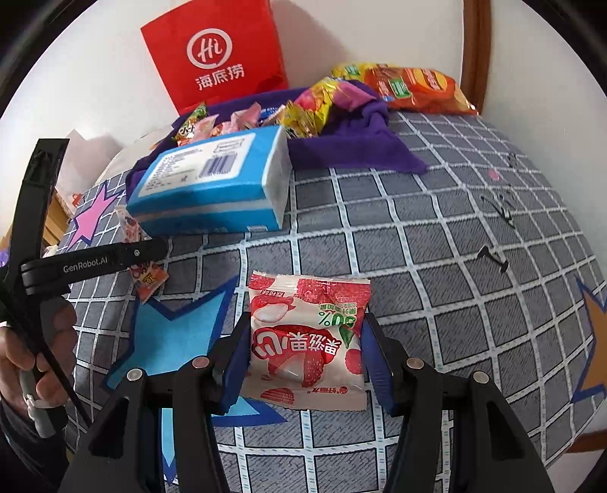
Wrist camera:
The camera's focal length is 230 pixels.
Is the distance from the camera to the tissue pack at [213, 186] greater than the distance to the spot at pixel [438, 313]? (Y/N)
Y
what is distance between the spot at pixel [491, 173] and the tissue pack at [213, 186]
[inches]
11.8 inches
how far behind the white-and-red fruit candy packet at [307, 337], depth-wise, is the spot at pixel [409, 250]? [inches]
2.5 inches
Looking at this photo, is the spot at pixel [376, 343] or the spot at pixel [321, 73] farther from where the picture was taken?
the spot at pixel [321, 73]
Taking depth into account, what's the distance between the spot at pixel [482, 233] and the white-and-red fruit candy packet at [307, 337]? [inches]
6.8 inches
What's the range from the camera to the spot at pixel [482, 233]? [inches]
6.4 inches
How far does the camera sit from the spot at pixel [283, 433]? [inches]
4.3 inches
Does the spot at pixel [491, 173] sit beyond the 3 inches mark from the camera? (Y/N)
Y
